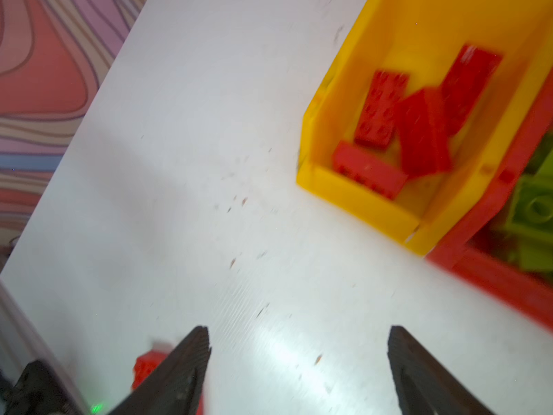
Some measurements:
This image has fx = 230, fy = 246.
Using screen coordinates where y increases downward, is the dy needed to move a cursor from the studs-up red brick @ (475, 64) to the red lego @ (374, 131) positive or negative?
Positive.

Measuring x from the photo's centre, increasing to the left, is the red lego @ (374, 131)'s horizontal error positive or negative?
Negative.

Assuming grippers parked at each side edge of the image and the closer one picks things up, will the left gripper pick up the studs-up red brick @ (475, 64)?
No.

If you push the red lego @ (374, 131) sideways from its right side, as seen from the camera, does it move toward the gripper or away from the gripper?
Toward the gripper.

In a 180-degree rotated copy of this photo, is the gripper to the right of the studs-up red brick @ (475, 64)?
Yes.

